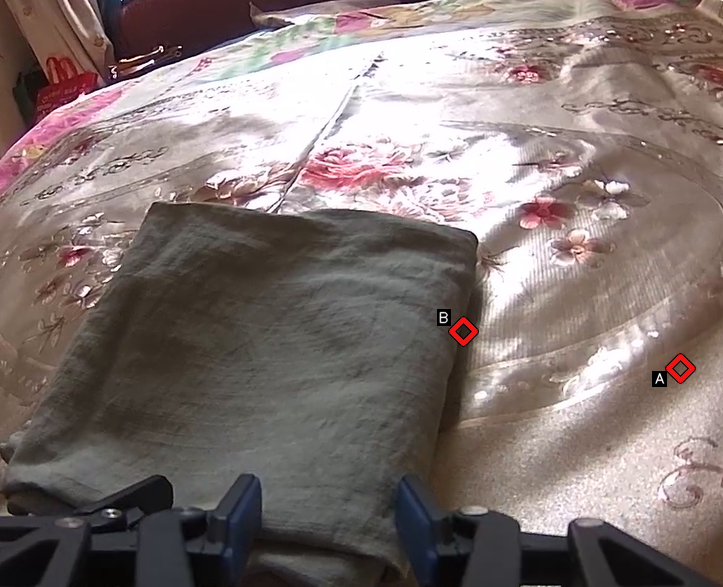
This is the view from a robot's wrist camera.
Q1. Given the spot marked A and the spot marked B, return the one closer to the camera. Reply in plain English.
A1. Should be the spot marked A.

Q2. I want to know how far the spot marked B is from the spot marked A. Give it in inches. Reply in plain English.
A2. Around 4.6 in, point to point.

